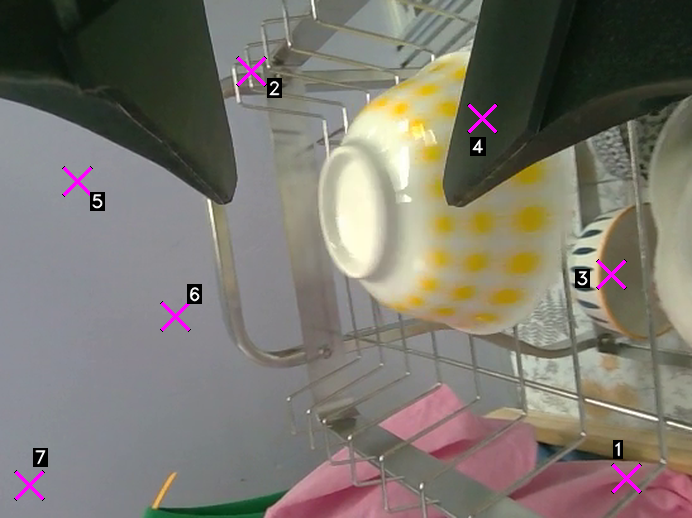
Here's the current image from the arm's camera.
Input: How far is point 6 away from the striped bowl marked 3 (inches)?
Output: 17.2 inches
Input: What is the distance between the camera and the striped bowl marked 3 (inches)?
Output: 15.0 inches
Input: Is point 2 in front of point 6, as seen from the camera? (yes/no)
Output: yes
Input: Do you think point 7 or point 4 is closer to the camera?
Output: point 4
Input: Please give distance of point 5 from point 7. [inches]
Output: 12.3 inches
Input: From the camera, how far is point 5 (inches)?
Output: 20.6 inches
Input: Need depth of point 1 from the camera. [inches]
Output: 17.2 inches
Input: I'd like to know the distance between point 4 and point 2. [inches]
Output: 9.4 inches
